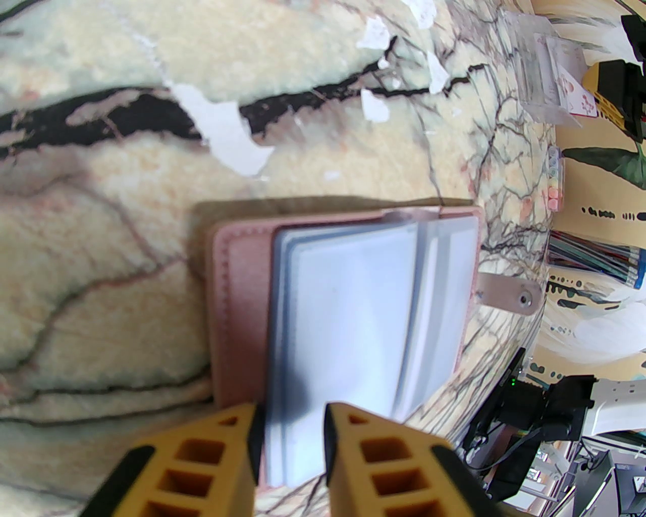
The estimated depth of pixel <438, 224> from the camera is 122 millimetres.
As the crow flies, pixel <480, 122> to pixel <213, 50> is 165 millimetres.
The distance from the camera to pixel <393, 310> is 113 millimetres.
